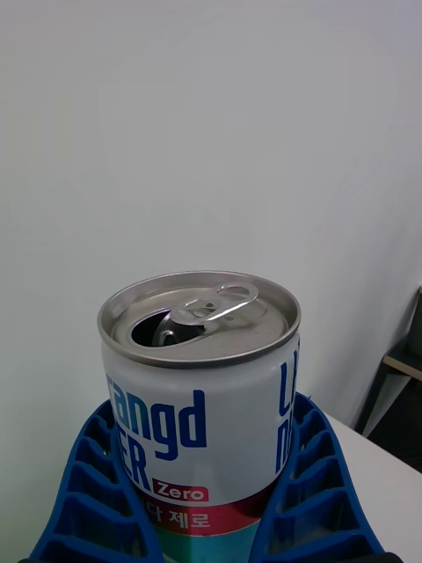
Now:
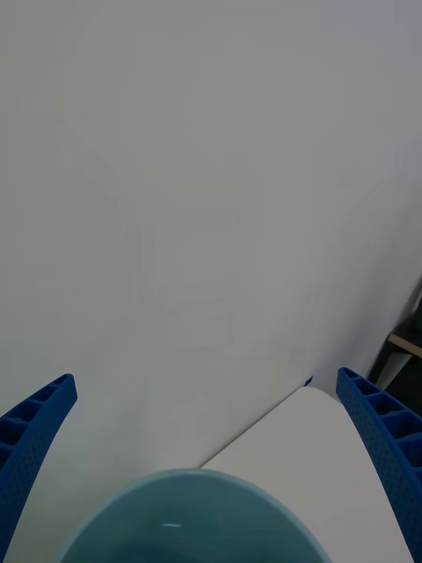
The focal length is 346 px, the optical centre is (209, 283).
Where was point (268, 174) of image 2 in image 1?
[262, 212]
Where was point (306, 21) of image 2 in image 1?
[288, 92]
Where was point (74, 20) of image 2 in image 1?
[116, 109]
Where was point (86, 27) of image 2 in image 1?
[124, 113]
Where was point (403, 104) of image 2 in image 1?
[376, 148]
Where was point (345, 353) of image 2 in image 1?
[341, 373]
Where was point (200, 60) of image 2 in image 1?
[205, 128]
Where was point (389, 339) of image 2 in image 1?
[384, 361]
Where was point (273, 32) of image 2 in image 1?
[262, 103]
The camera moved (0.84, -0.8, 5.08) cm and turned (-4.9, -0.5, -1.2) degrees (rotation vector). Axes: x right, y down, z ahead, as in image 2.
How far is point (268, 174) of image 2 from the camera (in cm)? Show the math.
Match in image 1: (262, 212)
Lens distortion: small
Corrected for the turn = (262, 212) rotated by (4.9, 0.5, 1.2) degrees = (268, 182)
Disparity in y = 182 - 174 = 8 px, too small to triangulate
Depth ≈ 32.1 cm
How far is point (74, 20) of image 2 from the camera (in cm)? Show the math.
Match in image 1: (116, 109)
Lens distortion: small
Corrected for the turn = (116, 109) rotated by (4.9, 0.5, 1.2) degrees = (119, 69)
Disparity in y = 69 - 20 = 49 px
Pixels from centre = 69 - 283 = -214 px
Depth = (focal length × move down - pixels from centre × move ahead) / disparity = (346 × (-0.8) - (-214) × 5.08) / 49 = (-276.8 - (-1087.12)) / 49 = 810.32 / 49 = 16.5 cm
